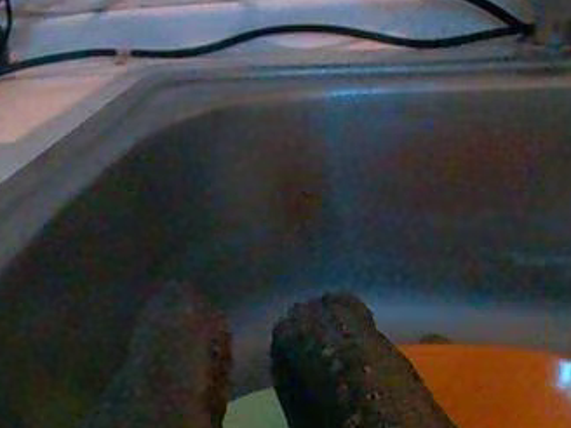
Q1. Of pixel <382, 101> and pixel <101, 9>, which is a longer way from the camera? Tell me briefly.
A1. Farther: pixel <101, 9>

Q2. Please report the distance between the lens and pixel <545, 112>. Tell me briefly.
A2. Looks like 43.9 cm.

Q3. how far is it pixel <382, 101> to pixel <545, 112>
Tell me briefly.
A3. roughly 9.6 cm

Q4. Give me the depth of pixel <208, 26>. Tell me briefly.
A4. 53.9 cm, roughly.

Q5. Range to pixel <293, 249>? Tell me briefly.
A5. Its depth is about 47.4 cm.

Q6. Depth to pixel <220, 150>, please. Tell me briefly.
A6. It's about 43.7 cm away.

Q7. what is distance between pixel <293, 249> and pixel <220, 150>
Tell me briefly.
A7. It's about 8.7 cm.

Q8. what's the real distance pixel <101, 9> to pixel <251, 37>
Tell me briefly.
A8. Somewhere around 12.5 cm.

